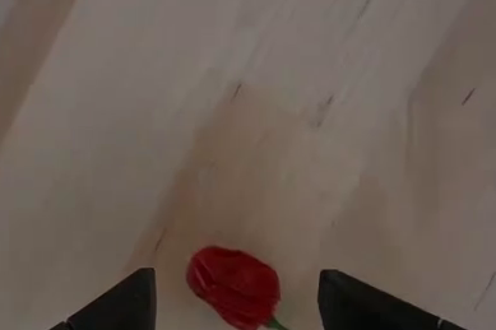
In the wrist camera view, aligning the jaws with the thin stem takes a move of 1.1 cm to the right and 1.7 cm down.
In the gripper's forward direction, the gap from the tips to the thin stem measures 1.0 cm.
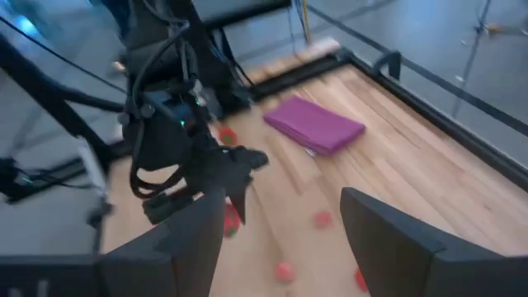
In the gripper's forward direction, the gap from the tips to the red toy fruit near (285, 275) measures 21.7 cm.
